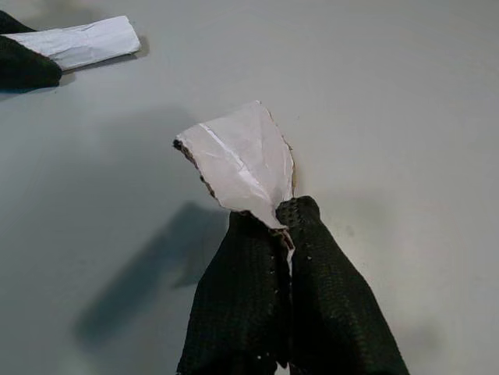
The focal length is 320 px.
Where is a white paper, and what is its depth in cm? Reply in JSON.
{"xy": [79, 46], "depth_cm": 19.3}
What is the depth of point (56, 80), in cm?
18.7
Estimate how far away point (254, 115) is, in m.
0.107
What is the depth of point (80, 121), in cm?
17.3
